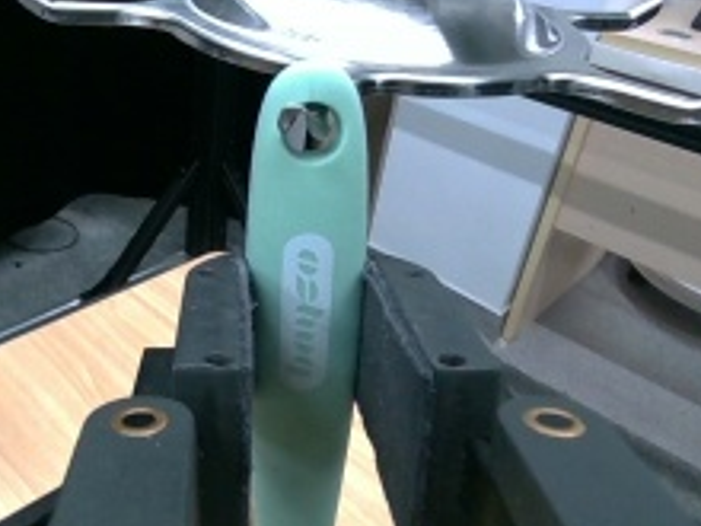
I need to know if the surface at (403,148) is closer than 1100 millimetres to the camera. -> No
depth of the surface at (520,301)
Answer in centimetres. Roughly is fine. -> Around 166 centimetres.
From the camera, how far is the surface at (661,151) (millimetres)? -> 1380 millimetres.
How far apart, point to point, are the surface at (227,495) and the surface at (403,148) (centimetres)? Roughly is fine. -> They're about 166 centimetres apart.
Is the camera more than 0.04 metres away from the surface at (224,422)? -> Yes
